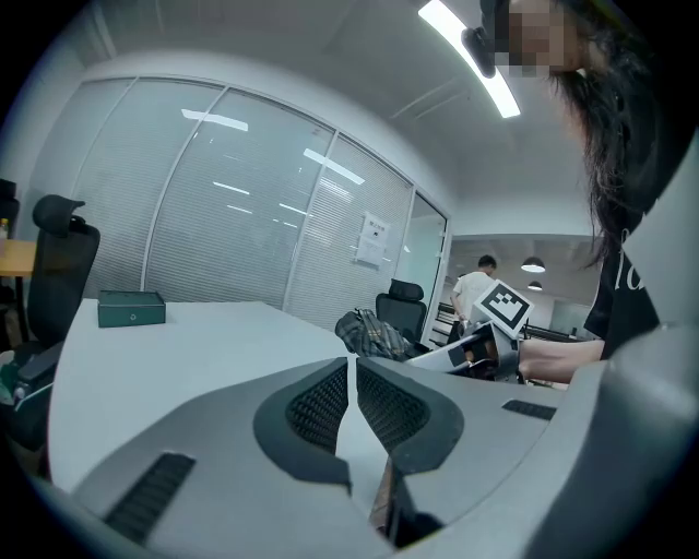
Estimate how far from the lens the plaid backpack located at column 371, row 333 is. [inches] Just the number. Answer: 6.8
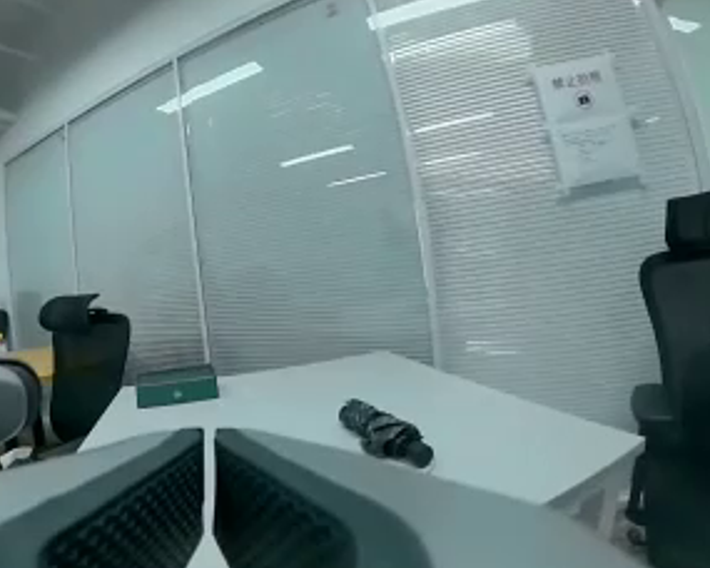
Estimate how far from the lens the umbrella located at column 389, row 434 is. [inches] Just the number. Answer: 26.2
